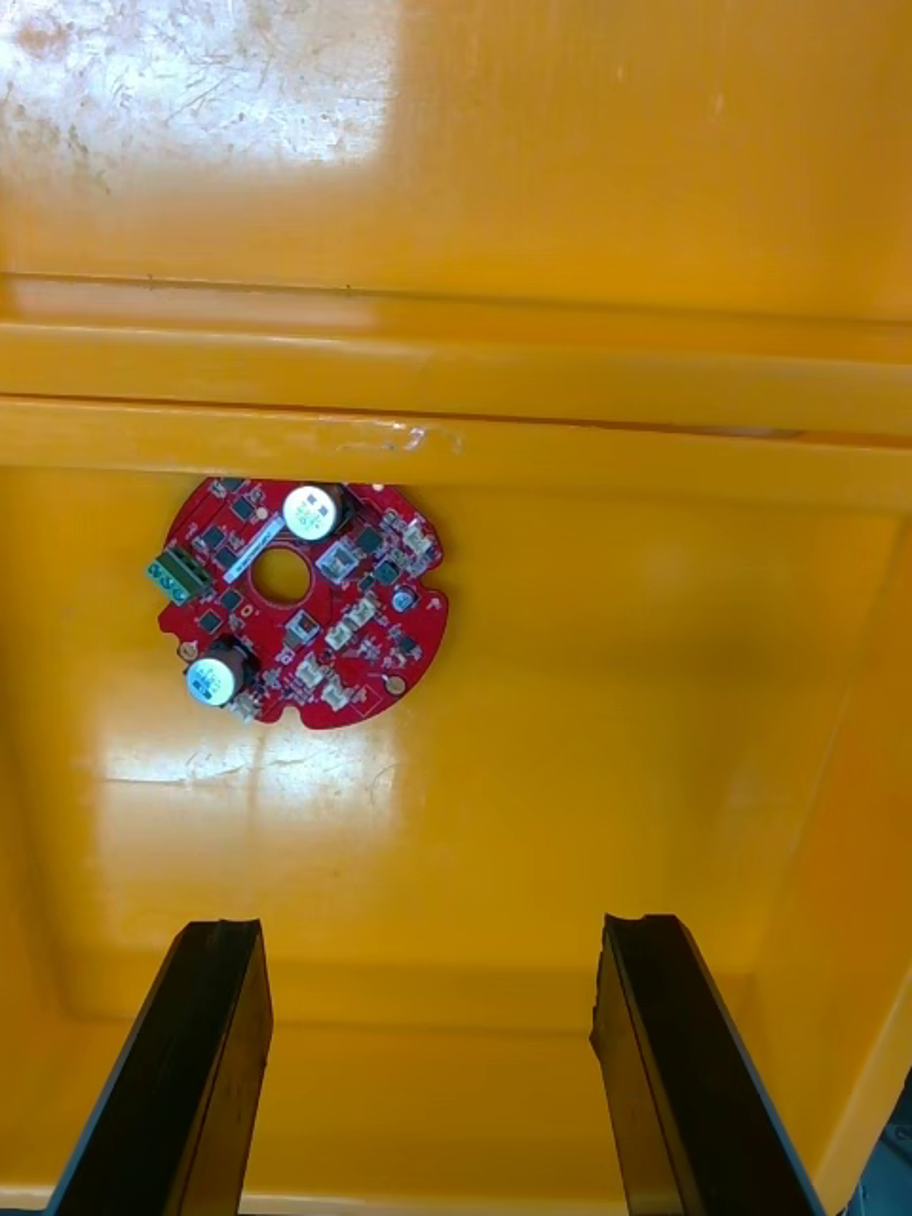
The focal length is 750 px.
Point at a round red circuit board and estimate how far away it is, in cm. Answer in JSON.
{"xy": [303, 603], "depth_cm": 23.1}
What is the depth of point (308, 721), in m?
0.247
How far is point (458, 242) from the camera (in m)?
0.202
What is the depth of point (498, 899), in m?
0.299
